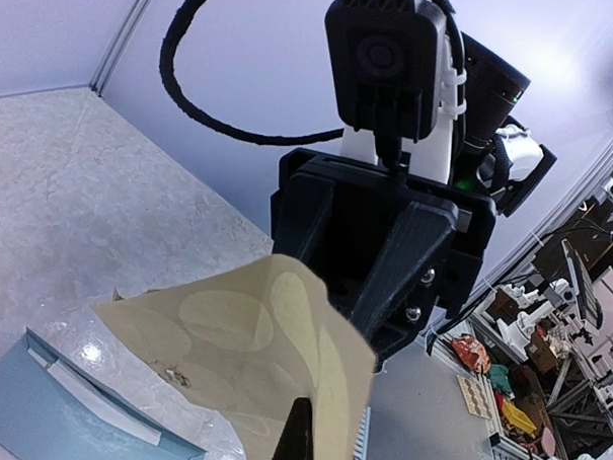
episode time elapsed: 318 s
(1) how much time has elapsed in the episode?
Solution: 318 seconds
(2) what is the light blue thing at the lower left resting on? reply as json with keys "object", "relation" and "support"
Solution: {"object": "light blue thing", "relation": "on", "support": "table"}
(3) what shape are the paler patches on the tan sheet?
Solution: they're rounded ovals.
(4) does the tan sticker sheet seen at (246, 365) exceed 20 cm in distance from the camera
Solution: Nope
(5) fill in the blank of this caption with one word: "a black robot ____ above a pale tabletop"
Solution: gripper
